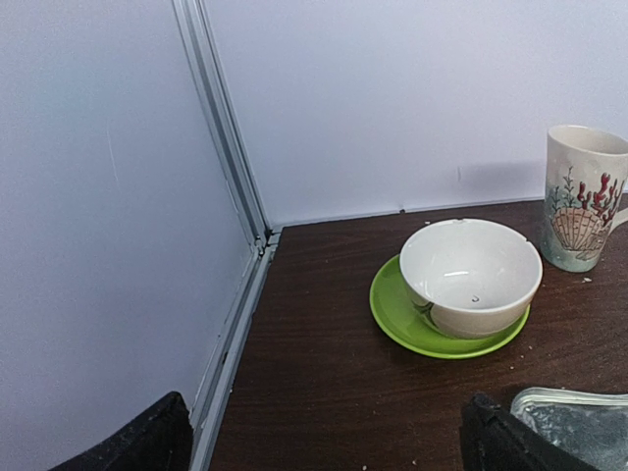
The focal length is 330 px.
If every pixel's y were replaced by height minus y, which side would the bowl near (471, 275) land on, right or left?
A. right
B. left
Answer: A.
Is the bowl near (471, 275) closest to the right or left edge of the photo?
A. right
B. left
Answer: A.
